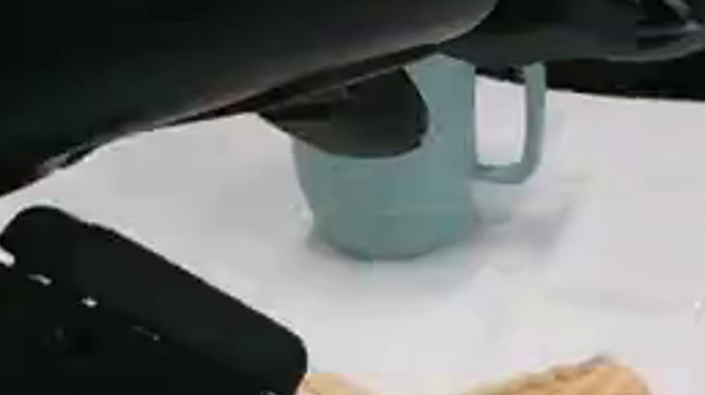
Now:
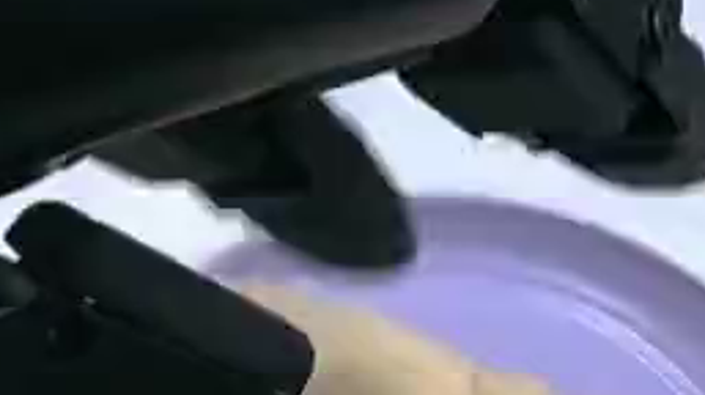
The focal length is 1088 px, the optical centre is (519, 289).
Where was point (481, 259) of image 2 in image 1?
out of view
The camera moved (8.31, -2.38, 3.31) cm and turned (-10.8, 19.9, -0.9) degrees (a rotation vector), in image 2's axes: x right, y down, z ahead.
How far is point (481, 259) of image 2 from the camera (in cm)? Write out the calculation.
In image 1: out of view, so can't triangulate
Depth by eye ≈ 34.0 cm
